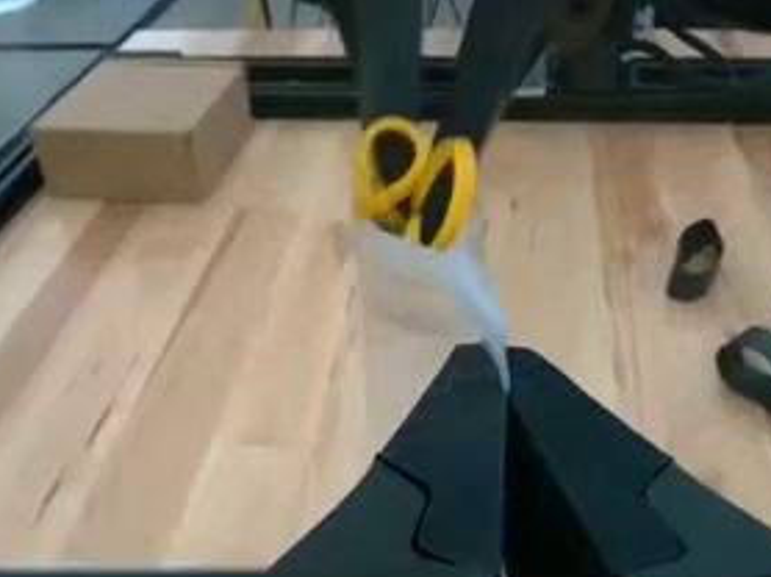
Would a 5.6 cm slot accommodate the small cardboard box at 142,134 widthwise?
No

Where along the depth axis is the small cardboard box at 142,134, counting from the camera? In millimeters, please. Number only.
540

